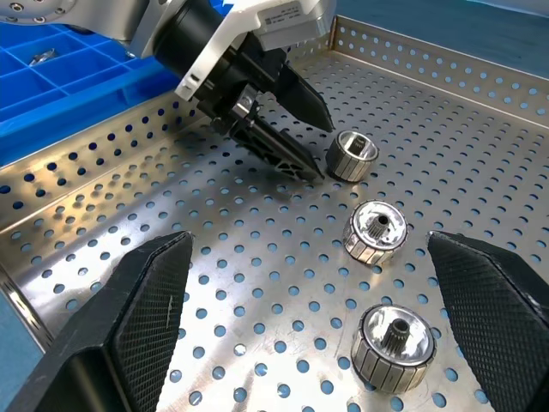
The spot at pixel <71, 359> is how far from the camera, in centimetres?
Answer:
5.2 centimetres.
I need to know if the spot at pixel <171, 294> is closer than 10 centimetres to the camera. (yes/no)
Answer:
Yes.
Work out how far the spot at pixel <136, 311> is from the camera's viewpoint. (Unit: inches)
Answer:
2.5 inches.
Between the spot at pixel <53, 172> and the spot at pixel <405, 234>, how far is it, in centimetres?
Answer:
23.8 centimetres.
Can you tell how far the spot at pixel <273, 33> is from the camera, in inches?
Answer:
7.2 inches.
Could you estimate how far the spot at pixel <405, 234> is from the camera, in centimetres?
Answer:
20.2 centimetres.
